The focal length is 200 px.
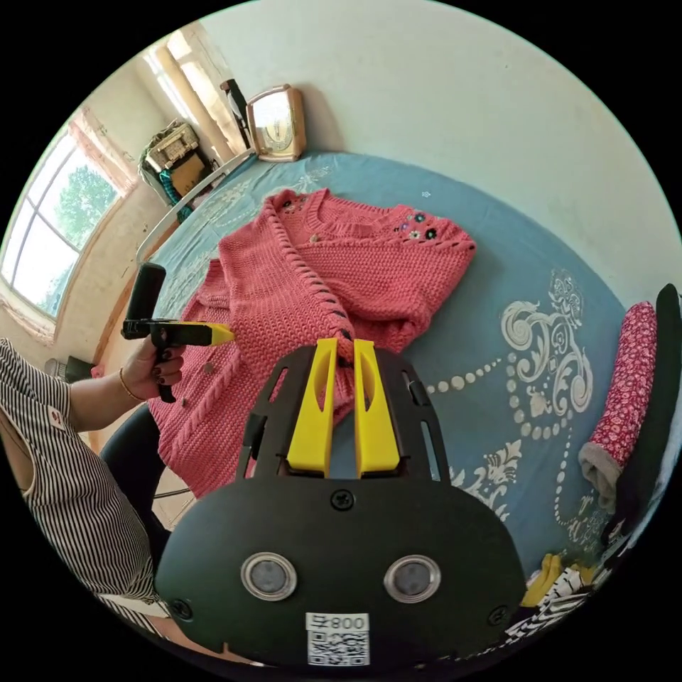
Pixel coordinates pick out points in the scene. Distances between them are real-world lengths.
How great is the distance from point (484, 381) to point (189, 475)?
1.608 feet

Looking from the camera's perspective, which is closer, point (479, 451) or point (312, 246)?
point (479, 451)

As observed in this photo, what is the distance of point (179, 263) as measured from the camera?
1.675ft

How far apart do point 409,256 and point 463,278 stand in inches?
3.77

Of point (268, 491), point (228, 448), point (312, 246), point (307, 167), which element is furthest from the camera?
point (307, 167)

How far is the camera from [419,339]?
265mm

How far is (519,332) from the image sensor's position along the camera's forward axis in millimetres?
229

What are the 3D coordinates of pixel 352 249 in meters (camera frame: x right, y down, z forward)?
(0.015, -0.161, 0.312)

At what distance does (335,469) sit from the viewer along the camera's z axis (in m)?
0.23

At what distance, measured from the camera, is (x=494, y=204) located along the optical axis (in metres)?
0.30

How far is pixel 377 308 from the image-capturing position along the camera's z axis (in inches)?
9.87

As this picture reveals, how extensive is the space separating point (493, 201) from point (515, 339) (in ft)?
1.12

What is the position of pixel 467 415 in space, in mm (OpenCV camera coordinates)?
(159, 89, 217)

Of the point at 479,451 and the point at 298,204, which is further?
the point at 298,204

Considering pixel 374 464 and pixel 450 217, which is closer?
pixel 374 464

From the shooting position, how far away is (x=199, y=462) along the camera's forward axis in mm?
248

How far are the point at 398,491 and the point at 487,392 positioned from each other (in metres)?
0.25

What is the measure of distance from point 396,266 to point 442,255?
0.07 m

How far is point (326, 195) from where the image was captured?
0.40 metres

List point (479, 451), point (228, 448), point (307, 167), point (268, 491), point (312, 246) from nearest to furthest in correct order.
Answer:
point (268, 491), point (479, 451), point (228, 448), point (312, 246), point (307, 167)

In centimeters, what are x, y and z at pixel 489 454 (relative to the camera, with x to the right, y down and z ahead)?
(18.8, 13.9, 19.2)

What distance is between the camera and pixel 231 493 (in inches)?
1.67

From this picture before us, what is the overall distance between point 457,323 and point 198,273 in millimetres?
627
